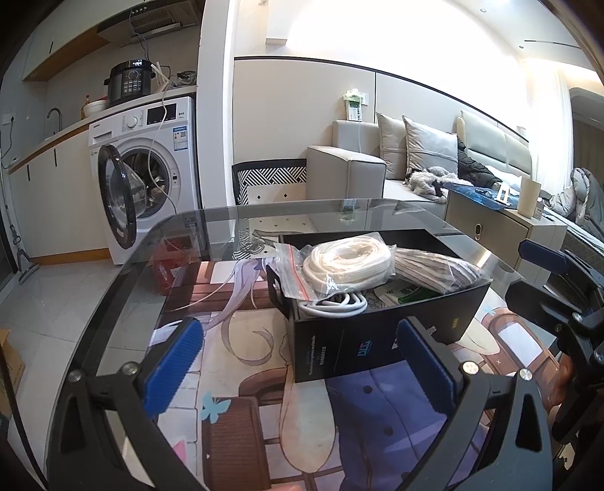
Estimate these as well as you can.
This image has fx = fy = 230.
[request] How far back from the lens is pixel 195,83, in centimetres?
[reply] 83 centimetres.
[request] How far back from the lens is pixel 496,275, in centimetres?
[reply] 29 centimetres.
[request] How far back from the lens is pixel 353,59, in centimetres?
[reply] 126 centimetres.
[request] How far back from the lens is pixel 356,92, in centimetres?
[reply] 132 centimetres.
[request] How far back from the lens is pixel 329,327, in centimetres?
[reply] 14 centimetres.
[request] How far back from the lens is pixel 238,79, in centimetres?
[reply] 120 centimetres.
